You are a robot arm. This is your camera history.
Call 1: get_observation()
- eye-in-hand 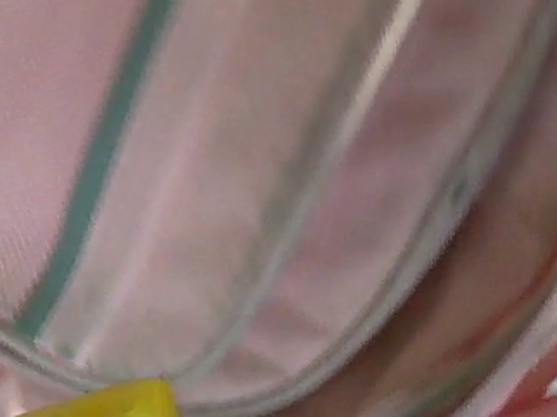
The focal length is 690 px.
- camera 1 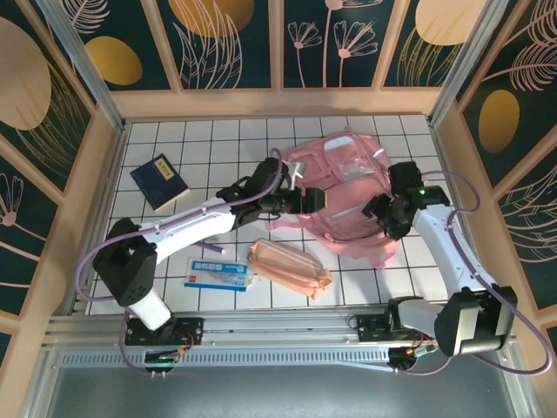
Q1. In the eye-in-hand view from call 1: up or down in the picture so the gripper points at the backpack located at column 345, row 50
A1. up

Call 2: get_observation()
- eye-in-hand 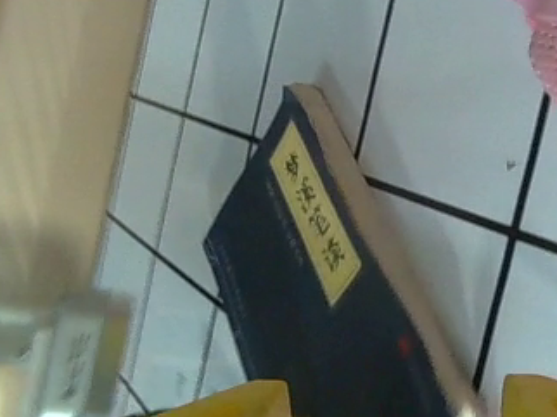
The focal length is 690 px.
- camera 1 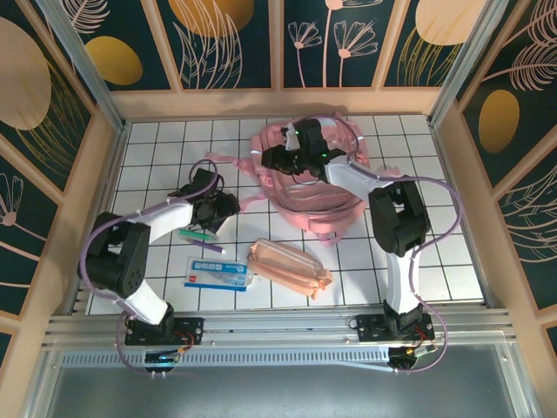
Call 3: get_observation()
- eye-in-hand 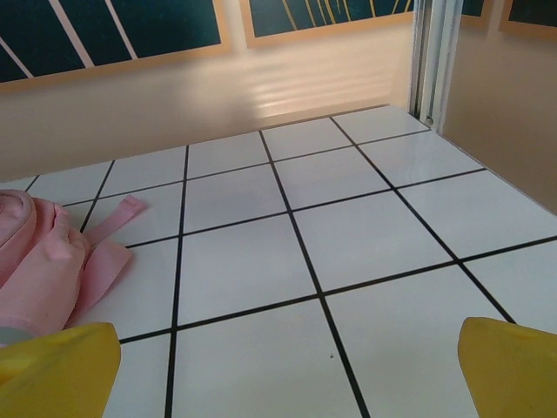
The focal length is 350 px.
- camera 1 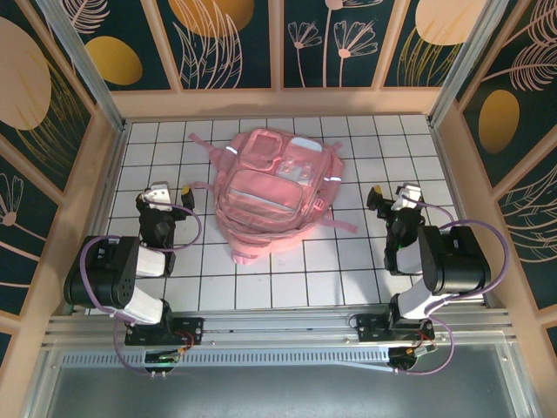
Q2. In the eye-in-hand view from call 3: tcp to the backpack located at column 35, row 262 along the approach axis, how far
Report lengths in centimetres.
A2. 11.4 centimetres

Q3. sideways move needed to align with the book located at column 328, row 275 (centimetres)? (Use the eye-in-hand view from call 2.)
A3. 2.6 centimetres left

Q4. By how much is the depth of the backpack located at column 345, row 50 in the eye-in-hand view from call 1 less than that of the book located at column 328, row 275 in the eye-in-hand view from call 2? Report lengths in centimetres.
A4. 16.4 centimetres

